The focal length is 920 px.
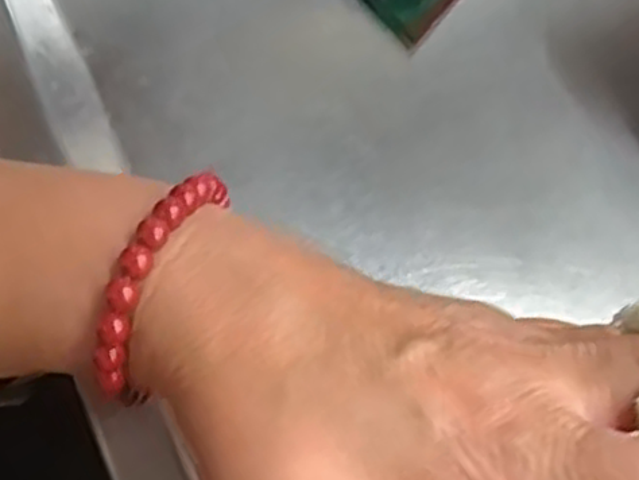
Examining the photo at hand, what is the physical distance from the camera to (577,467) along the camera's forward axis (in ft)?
0.583

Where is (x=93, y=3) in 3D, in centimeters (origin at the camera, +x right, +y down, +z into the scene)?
(-17.3, -18.1, 70.0)

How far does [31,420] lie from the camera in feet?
1.590

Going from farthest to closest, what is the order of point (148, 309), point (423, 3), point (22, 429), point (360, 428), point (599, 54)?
point (599, 54), point (22, 429), point (423, 3), point (148, 309), point (360, 428)

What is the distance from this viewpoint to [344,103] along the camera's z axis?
769 mm

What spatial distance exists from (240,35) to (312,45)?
2.29 inches

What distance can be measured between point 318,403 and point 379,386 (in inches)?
0.54

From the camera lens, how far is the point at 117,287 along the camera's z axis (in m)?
0.203

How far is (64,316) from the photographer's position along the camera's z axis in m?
0.210

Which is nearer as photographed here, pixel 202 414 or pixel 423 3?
pixel 202 414

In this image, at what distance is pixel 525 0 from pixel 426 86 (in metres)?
0.101

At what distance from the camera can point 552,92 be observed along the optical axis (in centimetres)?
73.1

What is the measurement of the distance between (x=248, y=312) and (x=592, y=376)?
7.5cm

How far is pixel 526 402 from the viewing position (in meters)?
0.189

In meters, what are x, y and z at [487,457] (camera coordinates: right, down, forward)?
(0.033, 0.043, 0.183)

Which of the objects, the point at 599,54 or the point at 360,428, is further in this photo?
the point at 599,54

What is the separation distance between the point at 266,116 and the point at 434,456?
2.037ft

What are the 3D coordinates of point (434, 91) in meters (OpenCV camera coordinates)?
(0.094, -0.122, 0.756)

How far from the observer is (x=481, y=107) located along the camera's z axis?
2.470 ft

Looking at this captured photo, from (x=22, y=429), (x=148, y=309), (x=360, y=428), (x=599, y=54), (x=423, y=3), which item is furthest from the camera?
(x=599, y=54)

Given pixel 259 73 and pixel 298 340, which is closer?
pixel 298 340

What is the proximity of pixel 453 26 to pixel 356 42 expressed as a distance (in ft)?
0.254

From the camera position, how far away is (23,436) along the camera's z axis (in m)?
0.477
